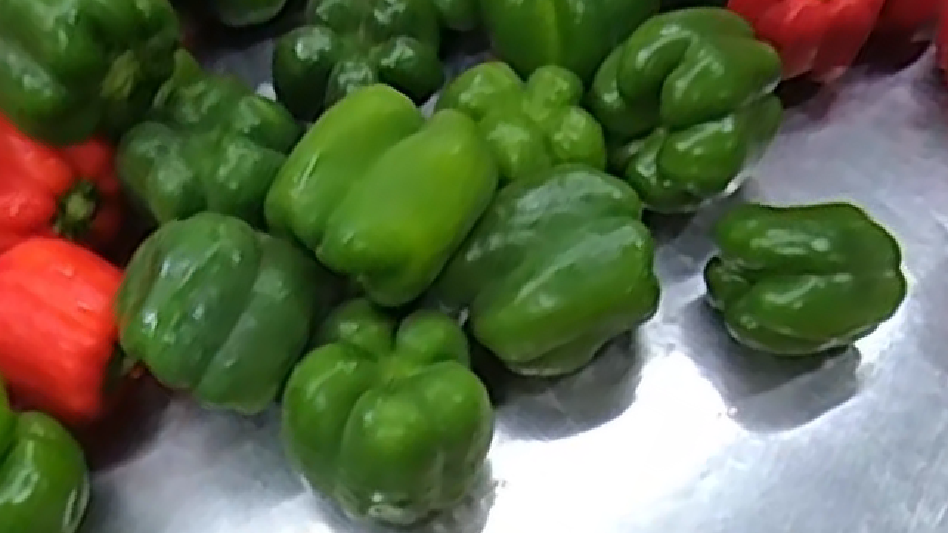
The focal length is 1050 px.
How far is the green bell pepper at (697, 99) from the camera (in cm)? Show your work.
Endpoints: (685, 10), (685, 213)
Physical size ≈ 11.8 cm
Size in the image = 213 - 10 = 203 px
Distance from the camera = focal length × physical size / size in the image = 1050 × 11.8 / 203 = 61.0 cm
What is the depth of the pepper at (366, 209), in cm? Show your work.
Endpoints: (458, 112), (340, 277)
Physical size ≈ 9.8 cm
Size in the image = √((458 - 340)² + (277 - 112)²) = 203 px
Distance from the camera = focal length × physical size / size in the image = 1050 × 9.8 / 203 = 50.7 cm
